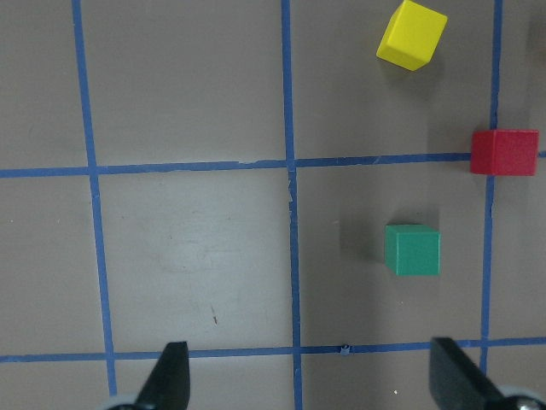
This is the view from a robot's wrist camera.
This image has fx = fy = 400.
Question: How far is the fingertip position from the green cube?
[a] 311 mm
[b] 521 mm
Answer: [a] 311 mm

